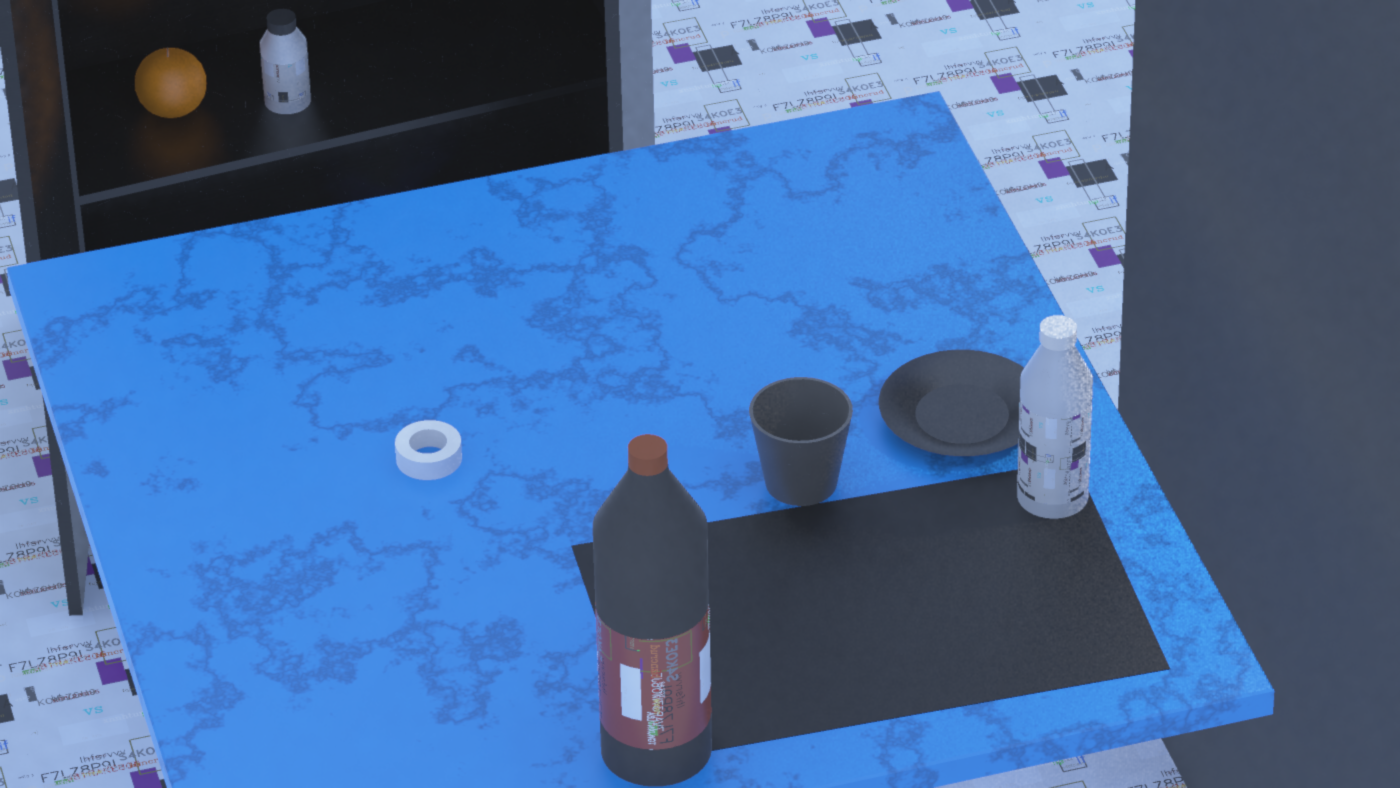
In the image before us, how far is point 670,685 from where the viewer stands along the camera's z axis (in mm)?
4183

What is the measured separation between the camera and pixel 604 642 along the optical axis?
417.9cm

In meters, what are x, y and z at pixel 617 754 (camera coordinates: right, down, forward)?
(-0.065, 0.282, 4.242)

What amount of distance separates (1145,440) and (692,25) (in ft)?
4.156

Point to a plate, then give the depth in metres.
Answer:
(954,402), 4.602 metres

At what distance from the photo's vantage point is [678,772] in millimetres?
4244

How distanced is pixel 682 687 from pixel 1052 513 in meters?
0.444

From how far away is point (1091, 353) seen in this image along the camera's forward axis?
19.099ft

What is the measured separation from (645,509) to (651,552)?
0.034 metres

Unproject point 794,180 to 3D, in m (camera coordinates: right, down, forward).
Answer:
(0.085, -0.191, 4.853)

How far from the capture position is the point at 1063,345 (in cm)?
439.1

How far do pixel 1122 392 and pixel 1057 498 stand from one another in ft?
2.595

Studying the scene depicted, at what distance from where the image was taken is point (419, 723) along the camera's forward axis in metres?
4.310

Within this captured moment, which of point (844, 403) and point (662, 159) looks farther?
point (662, 159)

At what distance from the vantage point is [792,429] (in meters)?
4.533

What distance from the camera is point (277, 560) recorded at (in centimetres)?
446.5

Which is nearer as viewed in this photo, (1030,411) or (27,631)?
(1030,411)

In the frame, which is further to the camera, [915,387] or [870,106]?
[870,106]
